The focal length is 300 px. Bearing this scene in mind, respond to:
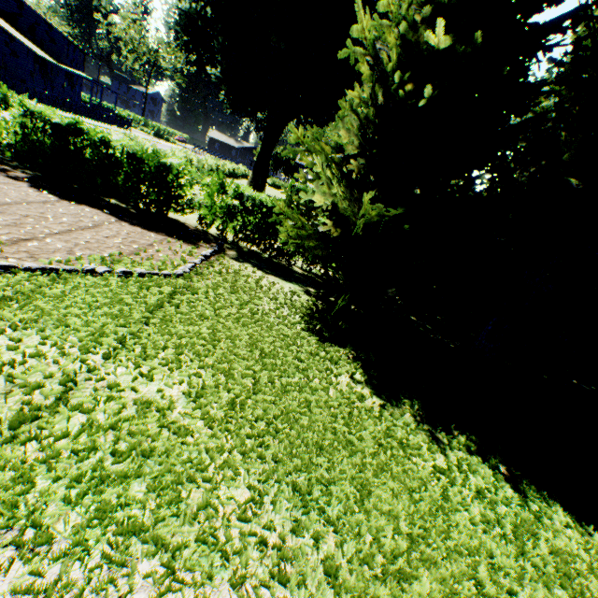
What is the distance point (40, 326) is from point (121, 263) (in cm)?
223

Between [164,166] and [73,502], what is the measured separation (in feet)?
28.4

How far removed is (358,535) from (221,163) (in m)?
35.2

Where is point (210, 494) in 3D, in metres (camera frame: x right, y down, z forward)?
(-0.73, 1.61, 2.46)

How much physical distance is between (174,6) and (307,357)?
2881cm

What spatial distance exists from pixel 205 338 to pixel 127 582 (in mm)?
2814

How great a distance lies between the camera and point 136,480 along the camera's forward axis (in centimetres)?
238

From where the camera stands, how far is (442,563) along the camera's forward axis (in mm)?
2623

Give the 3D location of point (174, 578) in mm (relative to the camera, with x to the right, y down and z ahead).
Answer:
(-814, 1826, 1951)

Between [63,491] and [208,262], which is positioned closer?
[63,491]

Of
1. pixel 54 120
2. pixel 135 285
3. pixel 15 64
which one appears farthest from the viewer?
pixel 15 64

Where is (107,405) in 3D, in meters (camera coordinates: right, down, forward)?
(-1.83, 1.03, 2.87)

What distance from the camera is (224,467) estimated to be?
2736 millimetres

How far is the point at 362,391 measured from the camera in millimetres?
4699

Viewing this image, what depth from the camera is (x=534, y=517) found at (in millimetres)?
3615

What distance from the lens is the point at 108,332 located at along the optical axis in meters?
3.78

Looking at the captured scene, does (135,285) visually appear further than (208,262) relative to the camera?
No

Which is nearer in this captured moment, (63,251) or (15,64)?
(63,251)

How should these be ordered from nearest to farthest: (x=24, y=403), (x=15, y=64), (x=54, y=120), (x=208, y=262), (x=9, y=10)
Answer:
(x=24, y=403), (x=208, y=262), (x=54, y=120), (x=15, y=64), (x=9, y=10)

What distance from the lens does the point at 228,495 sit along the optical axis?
2.50 m

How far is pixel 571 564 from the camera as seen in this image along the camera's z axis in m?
3.22

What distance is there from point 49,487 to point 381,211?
5.25 meters

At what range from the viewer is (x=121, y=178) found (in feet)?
31.0
